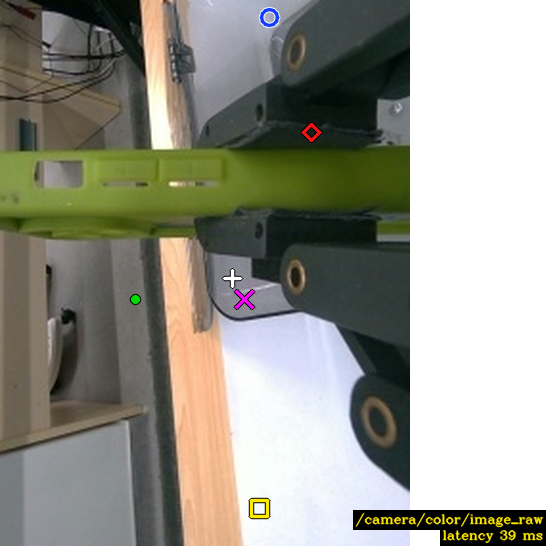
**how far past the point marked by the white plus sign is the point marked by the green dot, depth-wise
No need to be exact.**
around 134cm

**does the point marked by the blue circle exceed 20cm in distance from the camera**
yes

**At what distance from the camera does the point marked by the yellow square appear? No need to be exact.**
around 33cm

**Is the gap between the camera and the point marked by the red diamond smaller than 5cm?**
no

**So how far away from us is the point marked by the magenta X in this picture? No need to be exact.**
around 22cm

